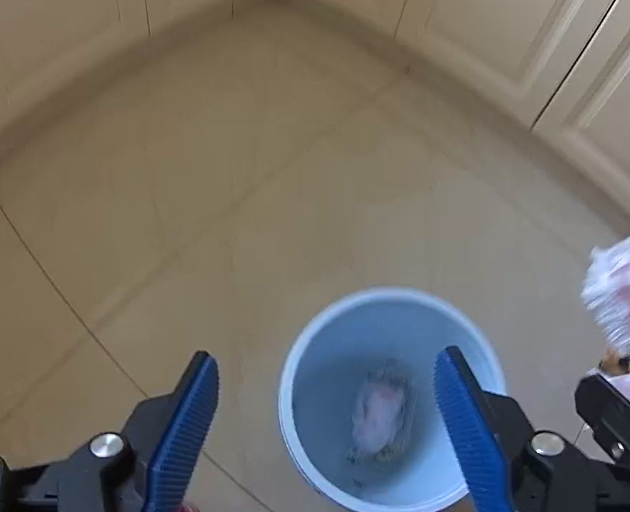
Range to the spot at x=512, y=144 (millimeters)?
about 983 millimeters
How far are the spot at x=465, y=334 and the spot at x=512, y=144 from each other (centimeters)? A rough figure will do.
about 70 centimeters
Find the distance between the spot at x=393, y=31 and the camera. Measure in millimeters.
about 984 millimeters
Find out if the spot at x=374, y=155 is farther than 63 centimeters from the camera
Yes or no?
yes
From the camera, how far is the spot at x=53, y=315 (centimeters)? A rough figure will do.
about 66 centimeters
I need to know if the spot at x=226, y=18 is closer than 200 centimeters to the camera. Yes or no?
yes
